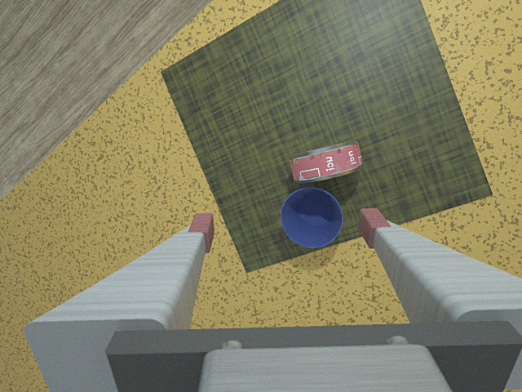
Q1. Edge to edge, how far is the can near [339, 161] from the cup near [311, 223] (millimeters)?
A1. 7

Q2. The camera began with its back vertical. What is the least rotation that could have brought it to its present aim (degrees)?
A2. 72

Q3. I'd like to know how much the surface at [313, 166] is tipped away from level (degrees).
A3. 14

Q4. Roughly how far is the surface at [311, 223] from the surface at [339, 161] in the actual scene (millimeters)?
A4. 128

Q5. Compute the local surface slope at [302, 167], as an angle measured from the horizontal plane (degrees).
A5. 36

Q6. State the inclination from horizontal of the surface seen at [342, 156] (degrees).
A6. 34

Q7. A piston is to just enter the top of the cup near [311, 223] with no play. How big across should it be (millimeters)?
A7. 74

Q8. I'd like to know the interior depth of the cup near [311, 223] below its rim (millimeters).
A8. 58

